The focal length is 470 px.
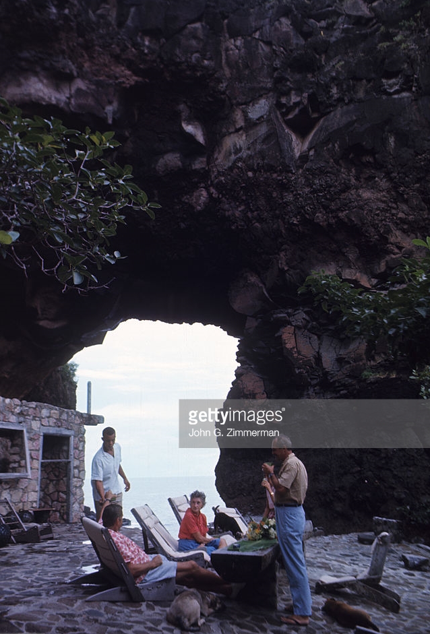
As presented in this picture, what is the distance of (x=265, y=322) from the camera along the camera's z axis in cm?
1379

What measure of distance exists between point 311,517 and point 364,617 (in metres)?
7.61

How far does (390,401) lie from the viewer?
38.5 feet

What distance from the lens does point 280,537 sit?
469cm

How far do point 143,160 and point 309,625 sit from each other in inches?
446

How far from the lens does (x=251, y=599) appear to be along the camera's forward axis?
4.96 metres

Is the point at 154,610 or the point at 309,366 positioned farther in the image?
the point at 309,366

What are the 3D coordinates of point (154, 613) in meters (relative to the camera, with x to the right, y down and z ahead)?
(-0.55, 2.68, 4.33)

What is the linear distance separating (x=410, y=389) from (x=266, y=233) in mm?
5521

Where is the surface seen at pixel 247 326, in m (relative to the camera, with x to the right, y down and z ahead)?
(0.97, 0.27, 13.97)

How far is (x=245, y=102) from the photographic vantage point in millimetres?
12983

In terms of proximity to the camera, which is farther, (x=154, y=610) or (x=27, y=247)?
(x=27, y=247)

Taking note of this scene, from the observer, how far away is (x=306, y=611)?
4484 millimetres

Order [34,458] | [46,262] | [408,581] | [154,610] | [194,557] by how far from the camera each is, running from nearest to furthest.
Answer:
[154,610]
[194,557]
[408,581]
[34,458]
[46,262]

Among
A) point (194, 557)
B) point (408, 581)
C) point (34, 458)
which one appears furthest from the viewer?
point (34, 458)

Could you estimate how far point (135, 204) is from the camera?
12.5 meters

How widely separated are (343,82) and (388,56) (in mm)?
1289

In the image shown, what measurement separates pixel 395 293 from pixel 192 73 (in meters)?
10.5

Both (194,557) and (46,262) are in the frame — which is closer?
(194,557)

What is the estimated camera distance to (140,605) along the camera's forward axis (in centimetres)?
448

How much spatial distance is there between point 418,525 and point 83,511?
888cm

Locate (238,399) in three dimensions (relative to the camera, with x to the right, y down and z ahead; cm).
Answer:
(73, 249, 1434)

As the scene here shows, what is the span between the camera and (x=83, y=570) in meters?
6.23
